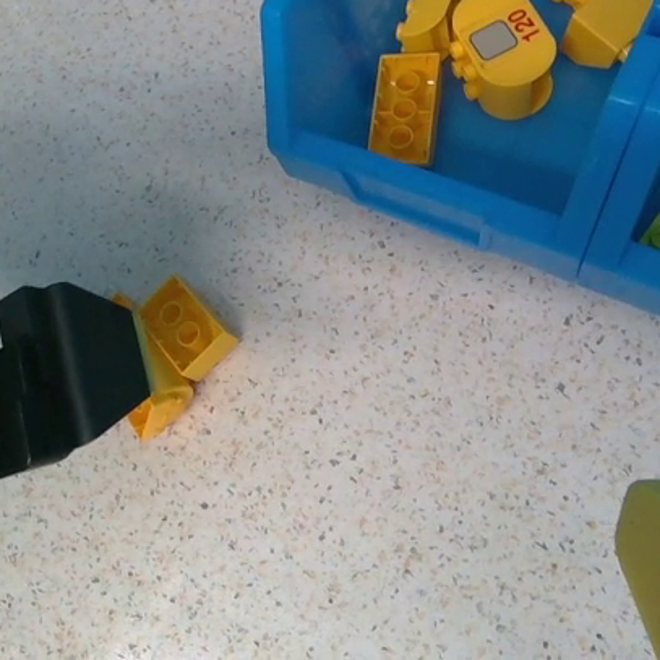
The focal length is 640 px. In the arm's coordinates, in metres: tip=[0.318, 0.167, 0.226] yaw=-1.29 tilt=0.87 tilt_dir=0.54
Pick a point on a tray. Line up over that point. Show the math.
Tray: pixel (420, 192)
Where the gripper would land: (443, 521)
Offset right in the picture ≈ 0.007 m (as if seen from straight overhead; perspective puts the point's pixel left of the landing spot)
Offset up in the picture ≈ 0.134 m
Picture right, in the arm's axes = (cos(yaw), sin(yaw)) = (cos(-1.29), sin(-1.29)) = (0.277, -0.961)
Picture up, in the arm's axes = (-sin(yaw), cos(yaw)) = (0.961, 0.277)
Move = offset right × picture right + offset up × picture up = 0.007 × (0.277, -0.961) + 0.134 × (0.961, 0.277) = (0.131, 0.030) m
New position = tip + move = (0.318, 0.167) + (0.131, 0.030) = (0.449, 0.197) m
Length of the move = √(0.131² + 0.030²) = 0.134 m
Lined up to begin with (within 0.02 m)? 0.134 ≥ 0.02, so no
